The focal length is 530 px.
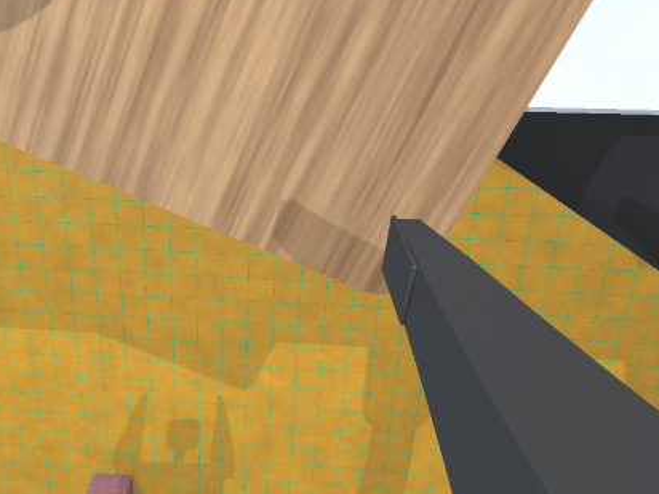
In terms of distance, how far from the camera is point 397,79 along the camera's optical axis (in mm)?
183

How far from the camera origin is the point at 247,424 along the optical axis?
118.7 cm

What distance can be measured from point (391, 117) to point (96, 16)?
107 millimetres

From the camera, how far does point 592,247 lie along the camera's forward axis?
3.509ft

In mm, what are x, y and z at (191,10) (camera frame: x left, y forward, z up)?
(46, 165, 79)

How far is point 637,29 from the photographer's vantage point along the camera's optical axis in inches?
7.30

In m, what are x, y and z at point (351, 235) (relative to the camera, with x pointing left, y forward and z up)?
(-0.007, 0.206, 0.005)

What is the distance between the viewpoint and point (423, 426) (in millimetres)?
1220

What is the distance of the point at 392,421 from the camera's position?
3.968 ft

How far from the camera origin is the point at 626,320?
1.143m

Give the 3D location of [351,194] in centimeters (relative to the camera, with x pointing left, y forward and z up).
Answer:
(-0.7, 19.9, 2.0)

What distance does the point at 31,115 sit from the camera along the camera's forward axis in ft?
0.572

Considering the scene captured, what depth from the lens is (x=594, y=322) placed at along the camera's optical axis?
3.739 ft
